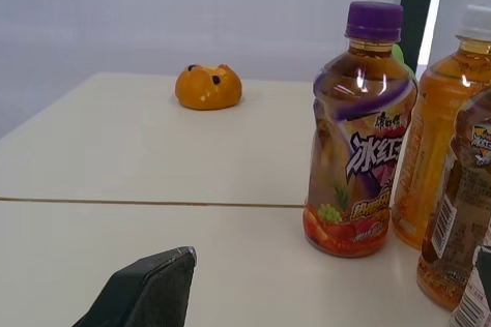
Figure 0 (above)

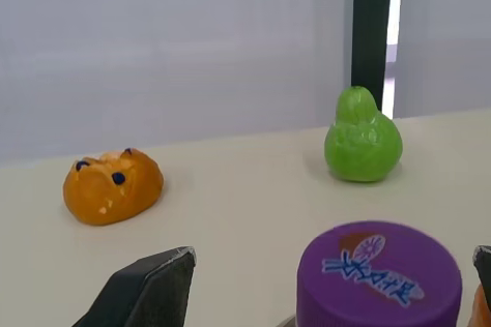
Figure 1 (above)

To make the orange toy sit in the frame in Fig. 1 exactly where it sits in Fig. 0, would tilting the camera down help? yes
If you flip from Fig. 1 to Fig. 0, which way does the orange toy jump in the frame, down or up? up
